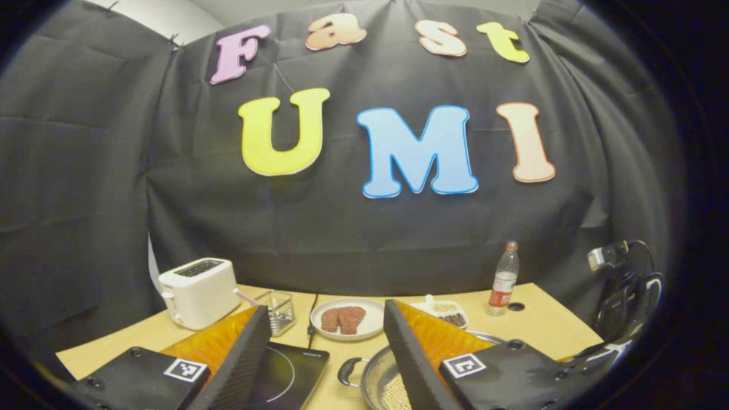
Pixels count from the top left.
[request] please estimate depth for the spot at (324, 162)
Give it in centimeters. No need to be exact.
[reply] Around 75 centimeters
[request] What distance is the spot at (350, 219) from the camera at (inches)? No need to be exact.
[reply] Around 30 inches
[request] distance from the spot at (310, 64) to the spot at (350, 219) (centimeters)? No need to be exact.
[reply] Around 66 centimeters
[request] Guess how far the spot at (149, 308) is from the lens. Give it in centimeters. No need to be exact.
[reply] Around 64 centimeters
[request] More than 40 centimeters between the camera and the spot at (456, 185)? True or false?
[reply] True
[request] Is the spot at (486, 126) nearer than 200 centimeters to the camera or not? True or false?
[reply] True
